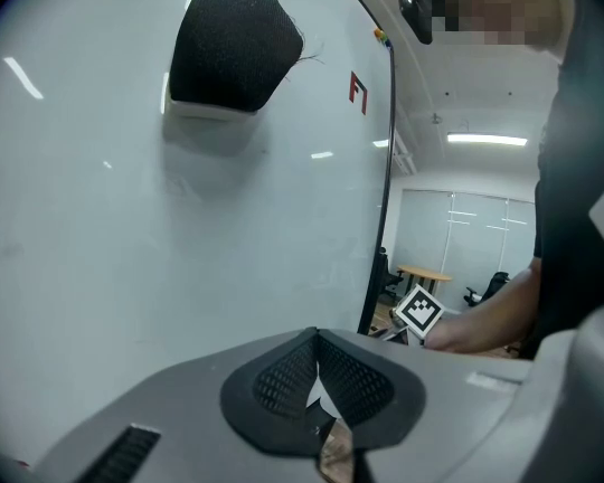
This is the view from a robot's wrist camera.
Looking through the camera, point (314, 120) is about 15.4 cm away.
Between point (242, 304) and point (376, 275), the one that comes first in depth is point (242, 304).
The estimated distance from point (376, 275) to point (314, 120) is 29.3 cm.
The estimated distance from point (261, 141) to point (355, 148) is 14.7 cm.
